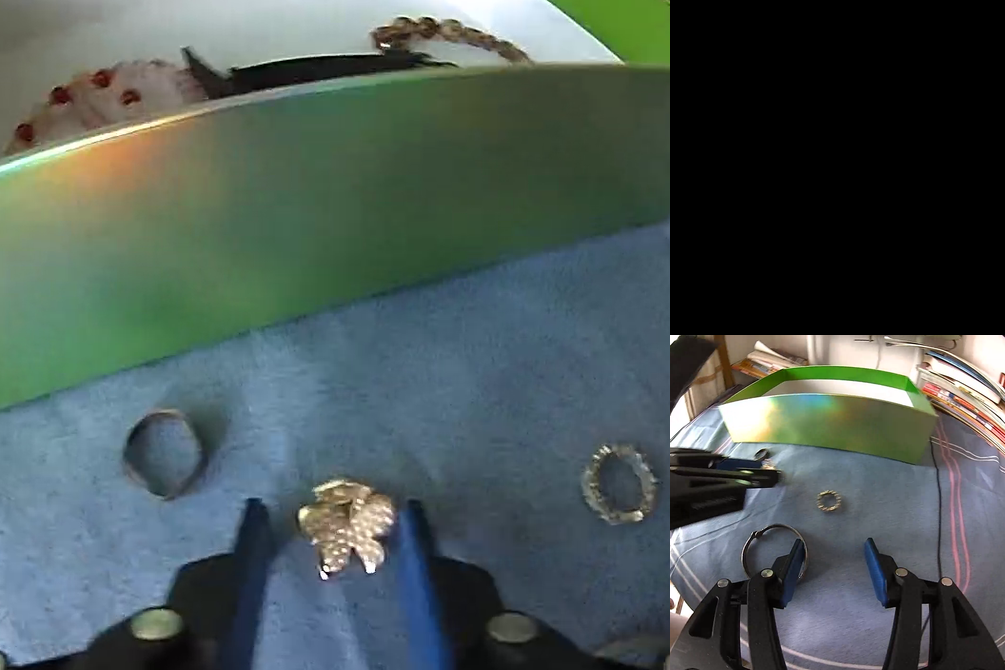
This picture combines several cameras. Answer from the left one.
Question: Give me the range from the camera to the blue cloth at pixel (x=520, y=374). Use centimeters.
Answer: 16 centimeters

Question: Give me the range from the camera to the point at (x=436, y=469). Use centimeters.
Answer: 14 centimeters

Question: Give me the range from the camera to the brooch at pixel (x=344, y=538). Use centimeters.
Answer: 13 centimeters

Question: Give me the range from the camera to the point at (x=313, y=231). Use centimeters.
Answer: 13 centimeters

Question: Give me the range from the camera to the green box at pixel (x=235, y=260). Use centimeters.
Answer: 13 centimeters

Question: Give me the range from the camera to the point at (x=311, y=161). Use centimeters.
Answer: 11 centimeters

